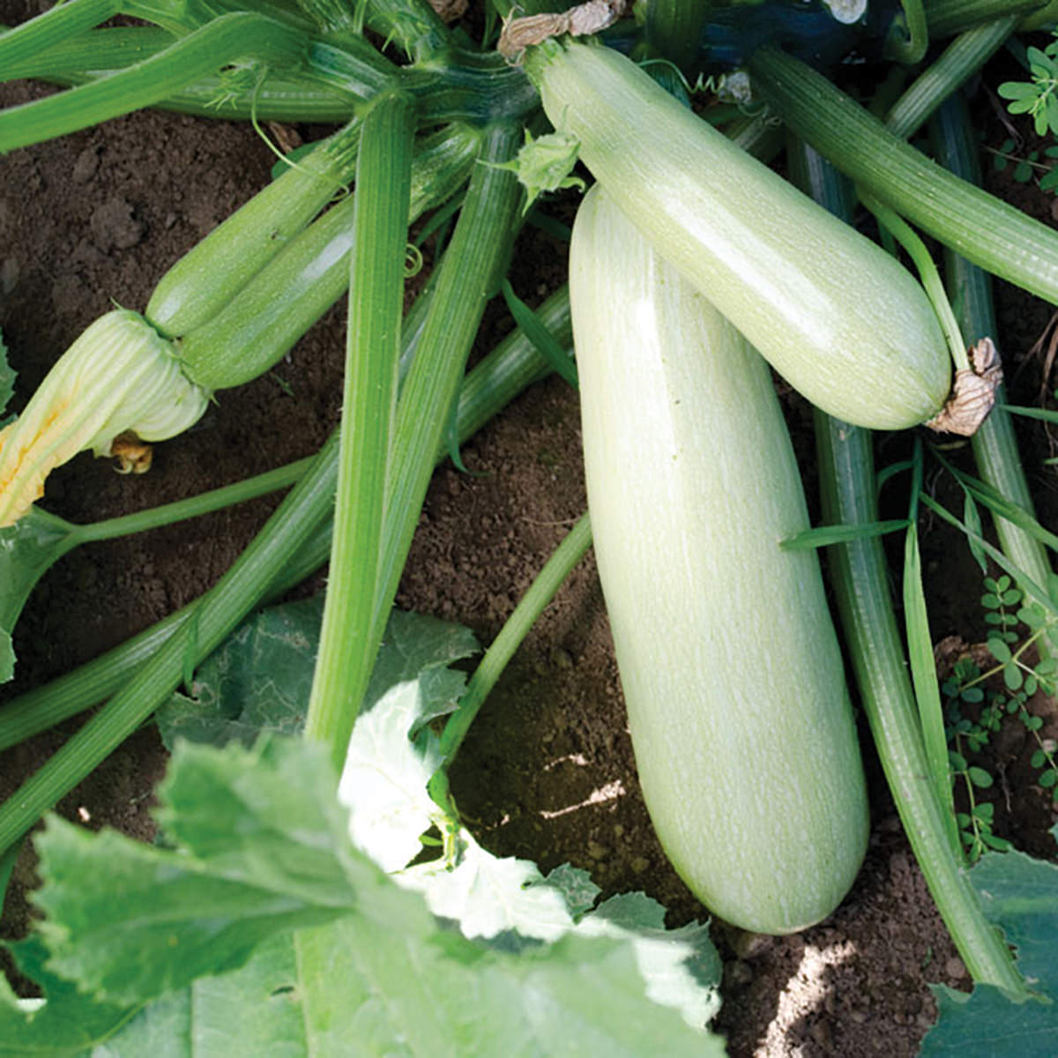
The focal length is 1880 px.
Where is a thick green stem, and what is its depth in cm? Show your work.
Pixel: (890, 665)
Opposite edges: (795, 150), (973, 975)
Span in the image = √((973 - 795)² + (975 - 150)²) = 844 px
True span ≈ 22.4 cm
Depth = focal length · true span / span in the image = 1880 · 22.4 / 844 = 49.9 cm
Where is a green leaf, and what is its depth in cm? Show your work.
Pixel: (485, 874)
Opposite edges: (348, 763), (710, 1014)
Span in the image = √((710 - 348)² + (1014 - 763)²) = 441 px
True span ≈ 11.8 cm
Depth = focal length · true span / span in the image = 1880 · 11.8 / 441 = 50.3 cm
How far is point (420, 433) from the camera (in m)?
0.462
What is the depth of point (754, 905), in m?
0.488
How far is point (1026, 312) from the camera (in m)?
0.518
